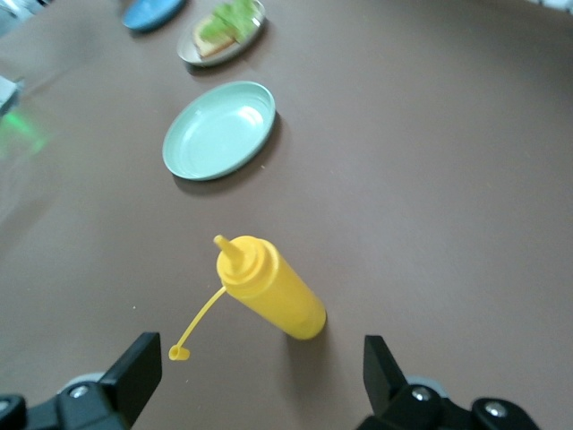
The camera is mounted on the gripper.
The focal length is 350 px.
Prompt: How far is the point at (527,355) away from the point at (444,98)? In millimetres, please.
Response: 311 mm.

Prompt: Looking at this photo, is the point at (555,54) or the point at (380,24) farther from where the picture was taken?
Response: The point at (380,24).

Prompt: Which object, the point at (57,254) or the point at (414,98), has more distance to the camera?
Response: The point at (57,254).

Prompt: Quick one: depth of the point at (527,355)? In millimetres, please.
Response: 277 mm.

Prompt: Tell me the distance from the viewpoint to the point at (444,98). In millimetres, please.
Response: 442 mm.

